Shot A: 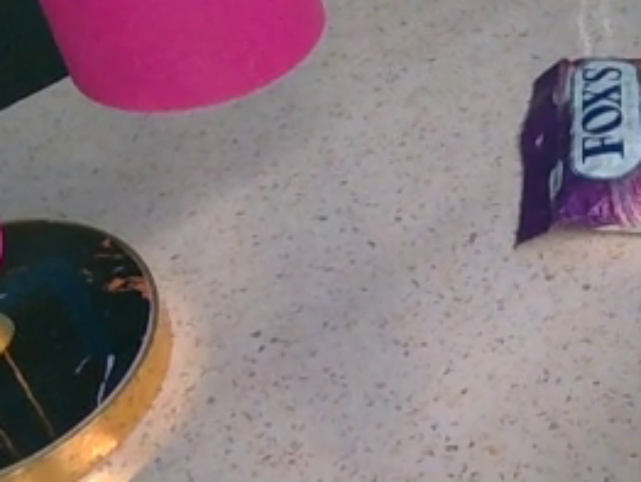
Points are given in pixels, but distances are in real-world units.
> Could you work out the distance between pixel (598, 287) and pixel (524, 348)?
About 4.7 centimeters
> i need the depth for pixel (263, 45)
About 28.9 centimeters
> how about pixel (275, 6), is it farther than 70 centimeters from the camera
No
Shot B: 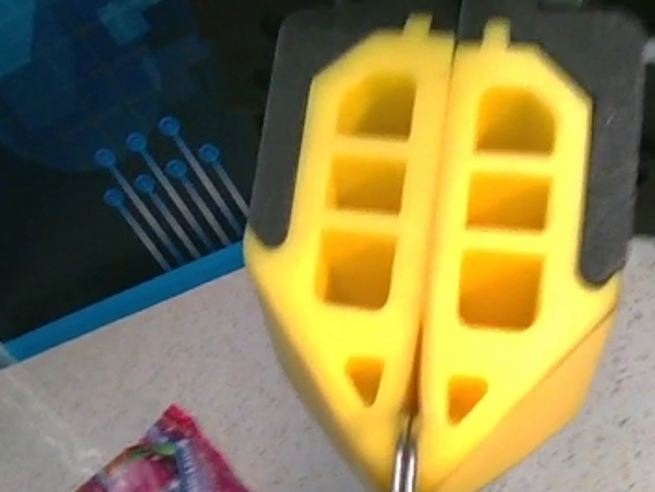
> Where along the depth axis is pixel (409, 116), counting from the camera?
About 10.6 centimeters
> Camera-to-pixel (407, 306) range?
About 9.1 centimeters
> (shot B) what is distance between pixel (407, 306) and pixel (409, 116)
About 3.0 centimeters
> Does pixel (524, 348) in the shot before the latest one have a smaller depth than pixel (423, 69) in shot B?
No
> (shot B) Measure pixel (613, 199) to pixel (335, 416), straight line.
About 4.5 centimeters
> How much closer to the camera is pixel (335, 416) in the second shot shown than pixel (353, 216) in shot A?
37.7 centimeters
